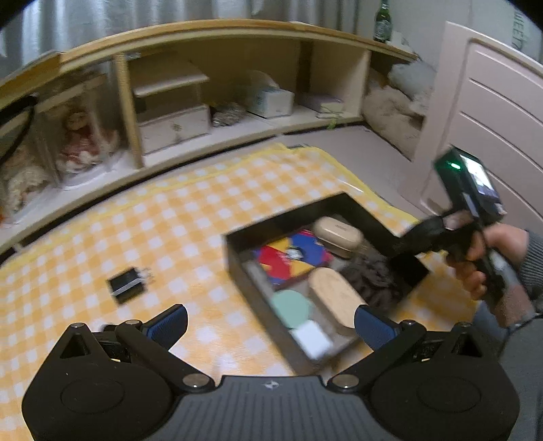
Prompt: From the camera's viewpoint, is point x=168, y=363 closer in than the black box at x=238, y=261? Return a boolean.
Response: true

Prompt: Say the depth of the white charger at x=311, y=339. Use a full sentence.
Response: The depth of the white charger at x=311, y=339 is 24.9 centimeters.

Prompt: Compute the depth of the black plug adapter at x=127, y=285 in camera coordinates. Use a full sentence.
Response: The black plug adapter at x=127, y=285 sits 26.9 centimeters from the camera.

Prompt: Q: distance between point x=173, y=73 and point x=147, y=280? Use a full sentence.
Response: Going straight from point x=173, y=73 to point x=147, y=280 covers 43.7 centimeters.

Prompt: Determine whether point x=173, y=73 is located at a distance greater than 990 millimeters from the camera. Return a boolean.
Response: false

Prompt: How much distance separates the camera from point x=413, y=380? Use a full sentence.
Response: Point x=413, y=380 appears at a camera distance of 5.4 centimeters.

